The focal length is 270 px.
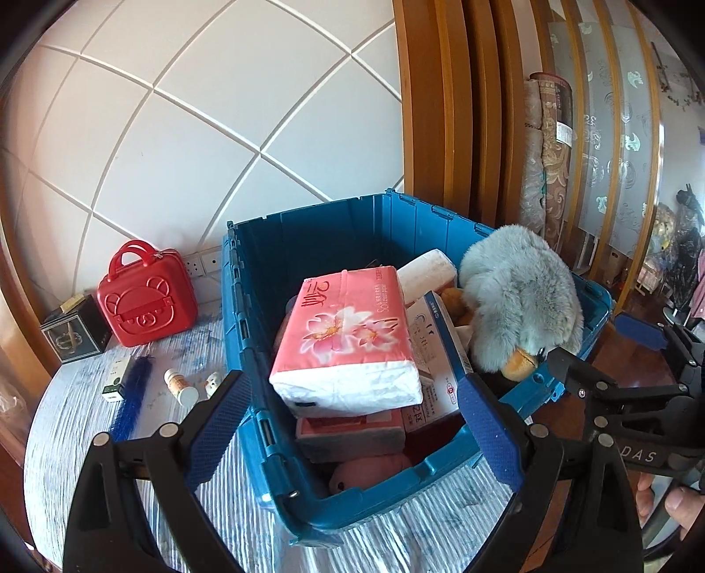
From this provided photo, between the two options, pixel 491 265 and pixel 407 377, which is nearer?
pixel 407 377

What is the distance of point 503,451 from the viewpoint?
66mm

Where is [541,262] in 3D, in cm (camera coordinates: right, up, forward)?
(15.2, 2.8, 17.6)

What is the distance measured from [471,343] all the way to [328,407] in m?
0.135

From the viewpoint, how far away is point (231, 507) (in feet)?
1.027

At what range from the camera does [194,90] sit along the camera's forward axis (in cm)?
48.7

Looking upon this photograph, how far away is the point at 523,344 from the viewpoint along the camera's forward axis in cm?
18.3

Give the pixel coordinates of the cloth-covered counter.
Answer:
(79, 423)

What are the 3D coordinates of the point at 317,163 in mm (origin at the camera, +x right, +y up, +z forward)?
(-102, 402, 736)

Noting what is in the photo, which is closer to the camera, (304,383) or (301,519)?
(301,519)

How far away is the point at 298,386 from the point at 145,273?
2.175ft

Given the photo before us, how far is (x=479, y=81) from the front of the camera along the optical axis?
1.920 ft

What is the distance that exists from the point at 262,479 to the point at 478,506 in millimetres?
380

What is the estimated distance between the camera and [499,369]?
7.81 inches

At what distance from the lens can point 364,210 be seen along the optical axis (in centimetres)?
64.5

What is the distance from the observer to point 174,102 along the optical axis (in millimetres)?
483

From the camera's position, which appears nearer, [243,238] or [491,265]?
[491,265]

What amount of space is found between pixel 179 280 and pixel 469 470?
79.7 cm
